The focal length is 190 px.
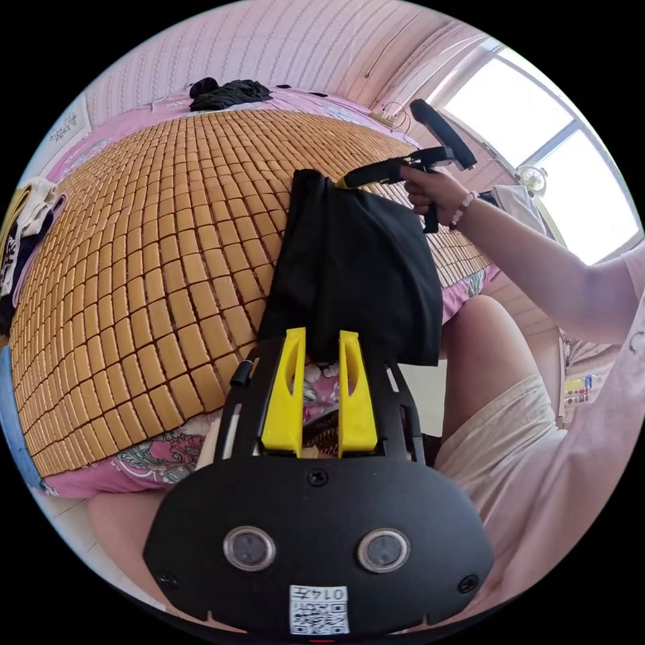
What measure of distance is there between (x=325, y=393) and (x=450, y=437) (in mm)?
202

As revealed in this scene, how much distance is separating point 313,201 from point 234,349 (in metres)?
0.23

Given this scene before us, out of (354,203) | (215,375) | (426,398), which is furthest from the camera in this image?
(426,398)

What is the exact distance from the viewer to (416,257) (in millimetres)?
274

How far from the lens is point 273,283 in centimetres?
18.9

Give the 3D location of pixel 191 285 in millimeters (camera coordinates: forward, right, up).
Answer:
(158, -133, 44)

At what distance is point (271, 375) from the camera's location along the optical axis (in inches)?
3.34

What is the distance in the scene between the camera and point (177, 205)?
170 mm

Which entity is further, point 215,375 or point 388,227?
point 388,227

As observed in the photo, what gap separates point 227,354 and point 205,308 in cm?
4.9

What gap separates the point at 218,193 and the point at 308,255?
165mm

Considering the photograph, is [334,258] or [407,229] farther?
[407,229]

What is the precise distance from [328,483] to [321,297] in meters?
0.17

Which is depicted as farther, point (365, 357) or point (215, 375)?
point (215, 375)

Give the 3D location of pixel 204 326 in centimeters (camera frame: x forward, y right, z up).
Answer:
(15.4, -11.1, 0.4)

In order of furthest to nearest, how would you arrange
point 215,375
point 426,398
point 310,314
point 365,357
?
point 426,398 → point 310,314 → point 215,375 → point 365,357

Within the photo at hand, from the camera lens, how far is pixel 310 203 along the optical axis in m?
0.23

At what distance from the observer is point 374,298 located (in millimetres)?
221

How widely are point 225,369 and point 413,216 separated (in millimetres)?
409

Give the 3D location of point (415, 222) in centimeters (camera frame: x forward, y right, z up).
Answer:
(31.2, 17.8, 21.0)

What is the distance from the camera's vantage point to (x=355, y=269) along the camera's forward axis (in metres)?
0.22

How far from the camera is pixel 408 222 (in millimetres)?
304

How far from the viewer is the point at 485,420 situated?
17.8 centimetres
